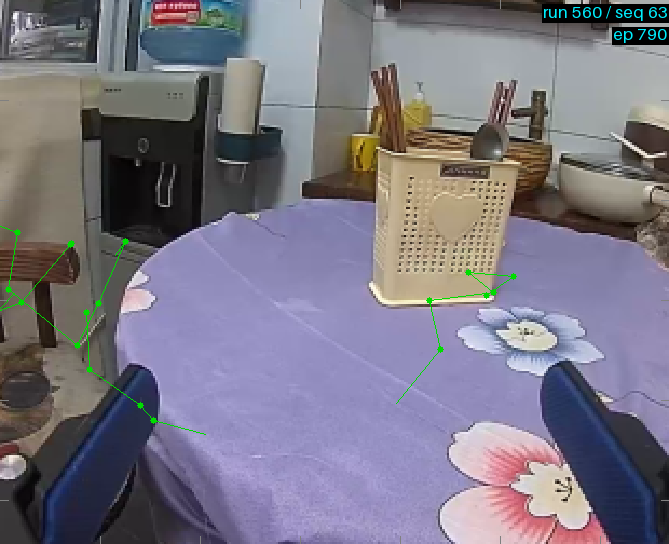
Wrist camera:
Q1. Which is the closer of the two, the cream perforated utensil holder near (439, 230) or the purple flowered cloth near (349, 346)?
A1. the purple flowered cloth

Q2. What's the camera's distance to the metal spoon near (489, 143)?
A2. 47.9 centimeters

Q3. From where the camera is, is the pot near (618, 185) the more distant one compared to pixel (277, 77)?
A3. nope

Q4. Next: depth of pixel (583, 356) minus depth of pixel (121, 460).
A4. 29.8 centimeters

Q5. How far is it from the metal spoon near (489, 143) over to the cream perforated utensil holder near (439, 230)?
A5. 11.8 centimeters

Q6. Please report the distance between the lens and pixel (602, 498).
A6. 7.7 centimeters

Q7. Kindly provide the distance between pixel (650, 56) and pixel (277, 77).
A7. 113.4 centimeters

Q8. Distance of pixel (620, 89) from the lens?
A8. 117.5 centimeters

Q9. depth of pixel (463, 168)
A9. 44.2 centimeters

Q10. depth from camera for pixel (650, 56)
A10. 110.2 centimeters

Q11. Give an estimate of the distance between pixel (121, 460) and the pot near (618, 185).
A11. 103.5 centimeters

